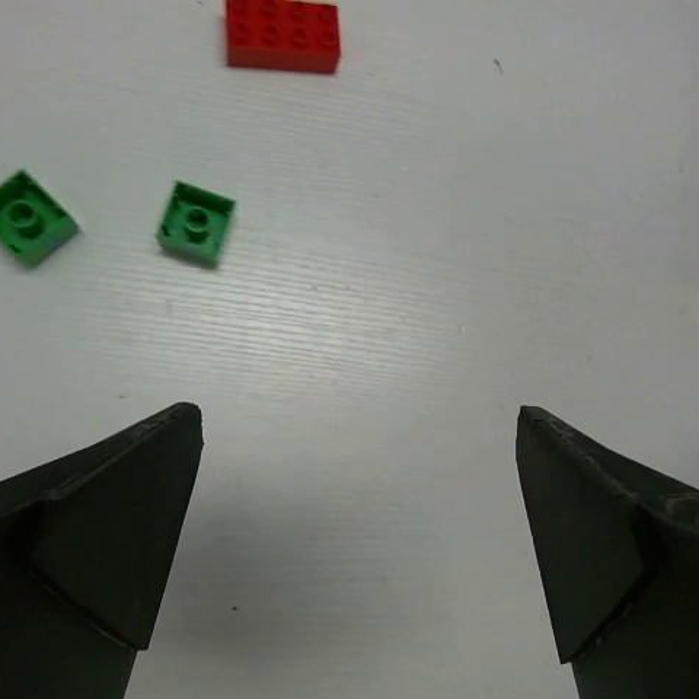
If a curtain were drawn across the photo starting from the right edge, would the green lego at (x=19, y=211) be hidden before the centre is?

No.

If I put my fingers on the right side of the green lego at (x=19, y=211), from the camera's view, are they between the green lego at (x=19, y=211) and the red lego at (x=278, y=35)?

Yes.

